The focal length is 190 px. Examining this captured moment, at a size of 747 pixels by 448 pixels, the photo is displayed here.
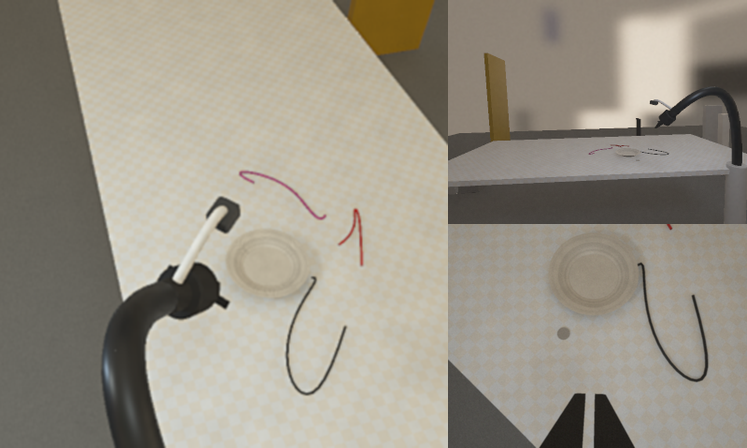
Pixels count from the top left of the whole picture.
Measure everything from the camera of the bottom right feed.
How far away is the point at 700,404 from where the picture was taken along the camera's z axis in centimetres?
31.6

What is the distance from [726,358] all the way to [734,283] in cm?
14.9

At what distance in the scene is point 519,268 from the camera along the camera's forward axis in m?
0.363

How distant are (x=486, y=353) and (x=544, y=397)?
0.130 m

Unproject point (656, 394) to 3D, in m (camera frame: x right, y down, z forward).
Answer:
(0.102, 0.100, 0.319)

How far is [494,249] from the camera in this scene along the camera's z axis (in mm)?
371

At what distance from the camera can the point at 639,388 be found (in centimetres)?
32.1

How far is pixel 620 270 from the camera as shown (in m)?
0.357

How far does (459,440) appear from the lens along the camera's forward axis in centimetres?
85.4

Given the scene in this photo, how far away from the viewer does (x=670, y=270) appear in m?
0.365

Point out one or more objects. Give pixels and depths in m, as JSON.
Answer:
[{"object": "coin", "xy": [563, 333], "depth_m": 0.336}]

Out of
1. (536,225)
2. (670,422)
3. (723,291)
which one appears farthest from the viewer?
(536,225)

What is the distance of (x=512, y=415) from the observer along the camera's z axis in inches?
12.22

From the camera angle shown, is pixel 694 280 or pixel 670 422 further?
pixel 694 280

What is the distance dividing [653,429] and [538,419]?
193mm

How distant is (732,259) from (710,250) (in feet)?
0.151

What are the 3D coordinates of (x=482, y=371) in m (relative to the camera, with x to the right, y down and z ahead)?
(-0.200, 0.061, 0.324)
